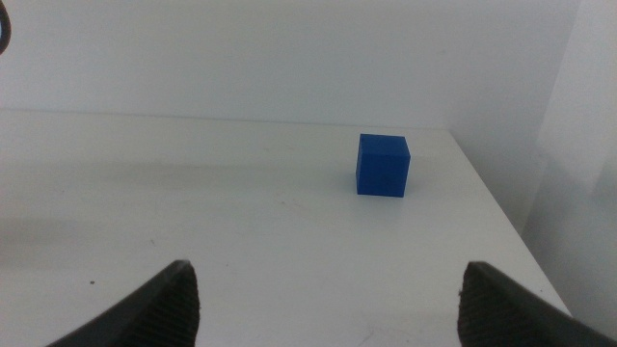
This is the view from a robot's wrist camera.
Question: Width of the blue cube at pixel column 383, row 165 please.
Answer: 0.052 metres

